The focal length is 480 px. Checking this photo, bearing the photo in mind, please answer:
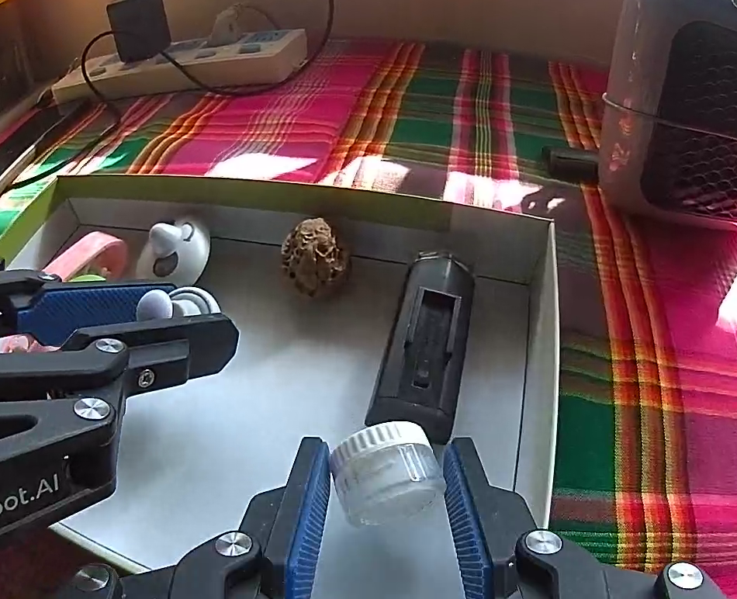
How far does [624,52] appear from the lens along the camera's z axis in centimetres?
17.5

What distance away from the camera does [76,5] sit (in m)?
0.407

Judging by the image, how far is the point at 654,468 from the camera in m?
0.134

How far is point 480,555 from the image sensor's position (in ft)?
0.234

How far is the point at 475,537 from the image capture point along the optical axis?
77 mm

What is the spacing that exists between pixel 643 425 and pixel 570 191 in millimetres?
140

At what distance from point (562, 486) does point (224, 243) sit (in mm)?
170

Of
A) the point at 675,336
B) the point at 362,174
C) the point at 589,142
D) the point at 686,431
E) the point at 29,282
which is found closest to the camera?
the point at 29,282

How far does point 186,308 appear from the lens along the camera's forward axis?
0.137 meters

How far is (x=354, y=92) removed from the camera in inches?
12.77

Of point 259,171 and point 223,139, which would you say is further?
point 223,139

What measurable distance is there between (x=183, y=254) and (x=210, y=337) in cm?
5.9

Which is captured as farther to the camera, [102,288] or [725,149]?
[725,149]

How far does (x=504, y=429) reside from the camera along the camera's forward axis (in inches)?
5.76

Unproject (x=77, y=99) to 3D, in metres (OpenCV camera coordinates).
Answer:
(-0.278, -0.196, 0.368)

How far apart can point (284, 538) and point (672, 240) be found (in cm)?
23.3

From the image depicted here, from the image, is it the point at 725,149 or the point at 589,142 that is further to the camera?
the point at 589,142

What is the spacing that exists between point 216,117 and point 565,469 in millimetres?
299

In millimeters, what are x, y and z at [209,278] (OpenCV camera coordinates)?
(-68, -10, 197)

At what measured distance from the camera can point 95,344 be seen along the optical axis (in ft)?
0.318

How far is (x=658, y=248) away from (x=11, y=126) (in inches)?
23.46

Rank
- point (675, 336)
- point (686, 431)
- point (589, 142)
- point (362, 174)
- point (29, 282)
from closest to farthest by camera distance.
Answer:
point (29, 282), point (686, 431), point (675, 336), point (362, 174), point (589, 142)

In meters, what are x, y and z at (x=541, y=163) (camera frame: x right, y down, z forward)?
(0.099, -0.080, 0.258)
